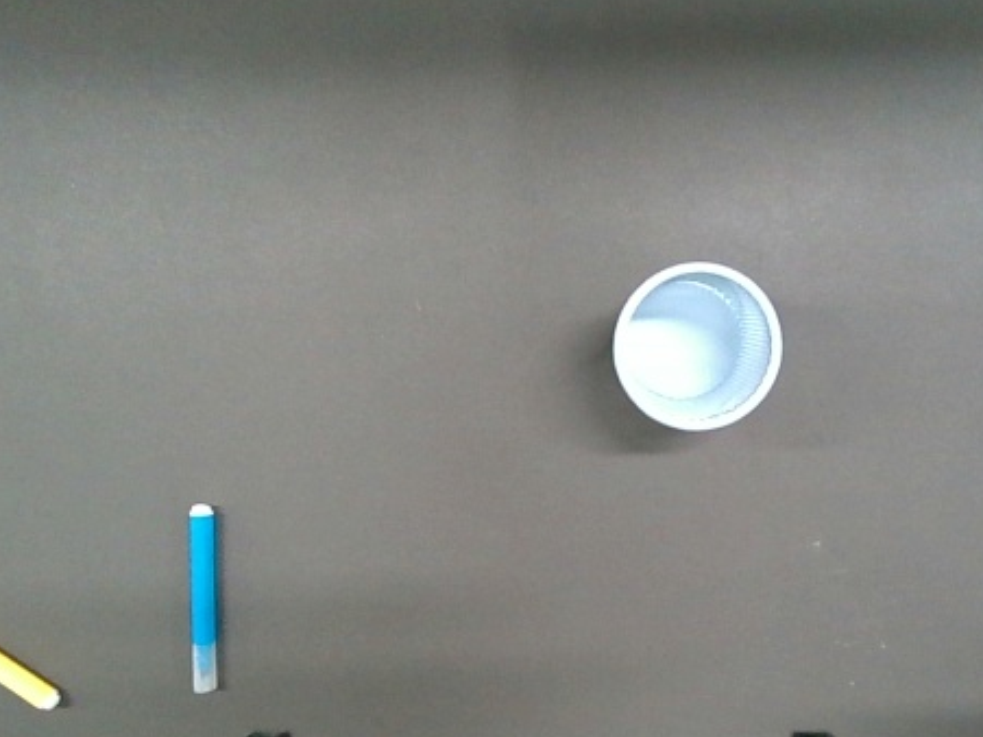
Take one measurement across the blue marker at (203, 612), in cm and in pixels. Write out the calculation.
Actual size ≈ 13.6 cm
Endpoints: (201, 504), (205, 692)
Apparent size = sqrt((205 - 201)^2 + (692 - 504)^2) = 188 px
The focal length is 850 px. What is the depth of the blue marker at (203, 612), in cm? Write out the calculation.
Distance from the camera = focal length * actual size / apparent size = 850 * 13.6 / 188 = 61.5 cm
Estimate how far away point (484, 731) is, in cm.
59.5
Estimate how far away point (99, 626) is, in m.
0.594
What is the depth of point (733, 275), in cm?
45.4
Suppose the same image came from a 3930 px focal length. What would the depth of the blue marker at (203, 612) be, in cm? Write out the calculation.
Distance from the camera = focal length * actual size / apparent size = 3930 * 13.6 / 188 = 284.3 cm
